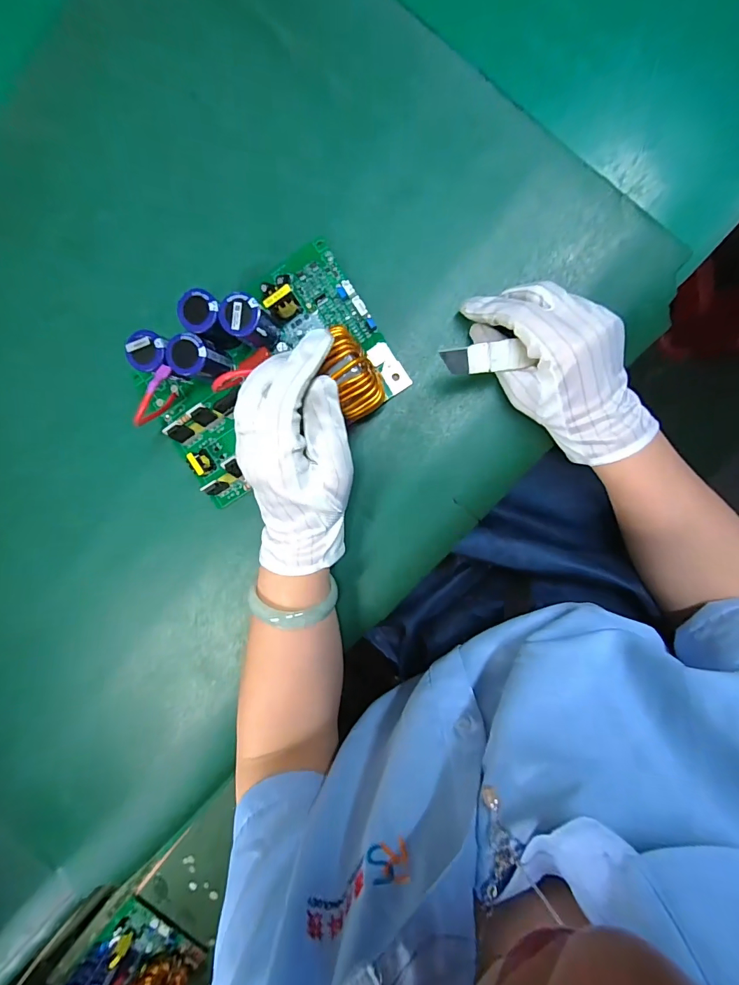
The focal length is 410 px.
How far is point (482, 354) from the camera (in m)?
0.283
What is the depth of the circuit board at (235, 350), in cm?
31.1
